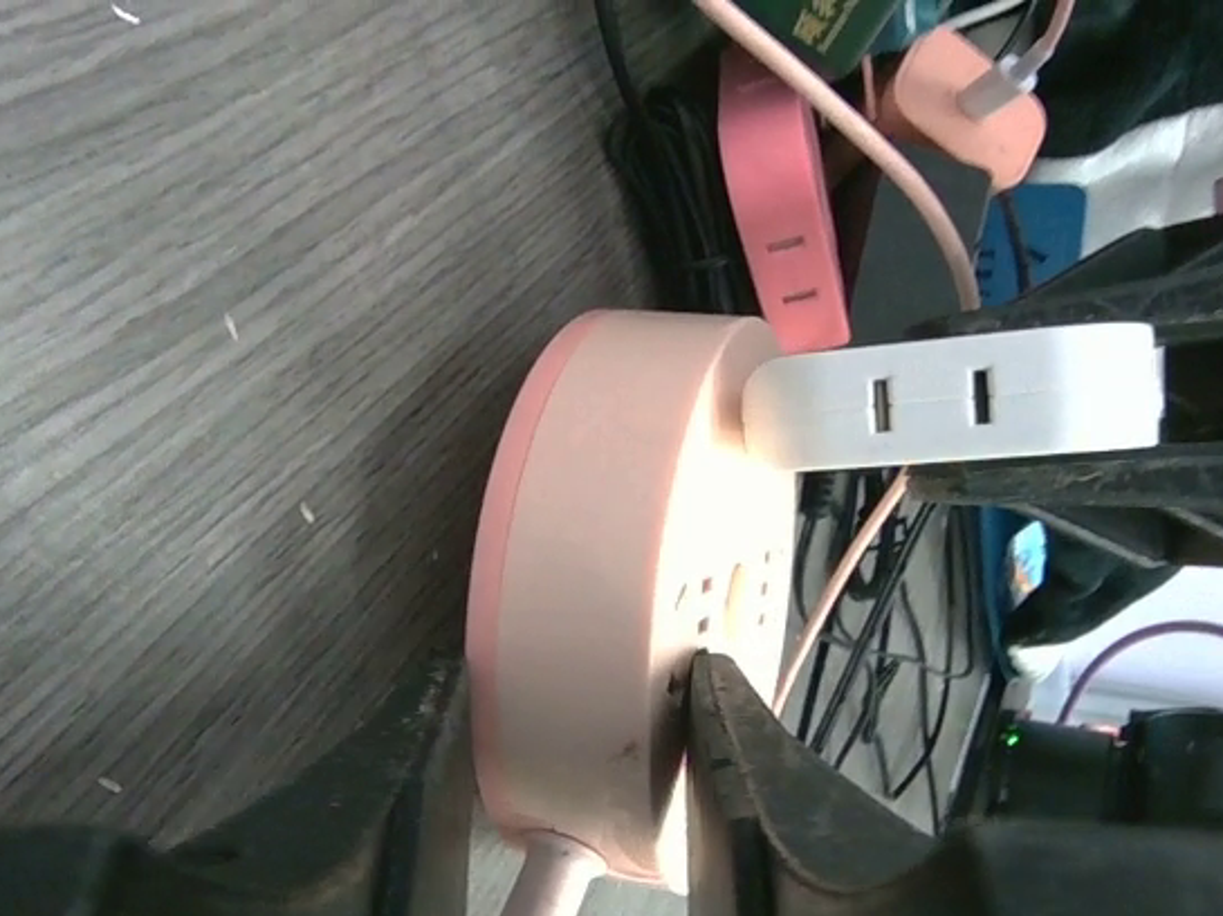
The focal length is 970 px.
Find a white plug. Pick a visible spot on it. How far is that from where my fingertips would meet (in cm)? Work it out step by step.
Where the fingertips would meet: pixel (571, 661), depth ≈ 14.9 cm
White plug: pixel (1033, 391), depth ≈ 12.3 cm
Ahead = object depth − fingertip depth = 12.3 − 14.9 = -2.6 cm
Right of the fingertips ≈ 5.9 cm
Down from the fingertips ≈ -3.7 cm
Distance = √(ahead² + right² + down²) = √((-2.6)² + 5.9² + (-3.7)²) = 7.4 cm
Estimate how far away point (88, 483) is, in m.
0.11
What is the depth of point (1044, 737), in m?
0.54
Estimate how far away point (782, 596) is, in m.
0.18
